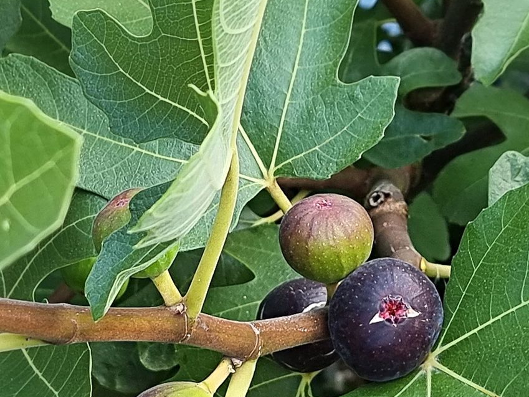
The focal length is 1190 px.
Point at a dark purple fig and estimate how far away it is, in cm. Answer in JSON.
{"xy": [384, 319], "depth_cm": 45.8}
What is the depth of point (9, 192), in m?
0.339
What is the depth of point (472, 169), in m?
0.640
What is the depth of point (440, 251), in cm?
64.6
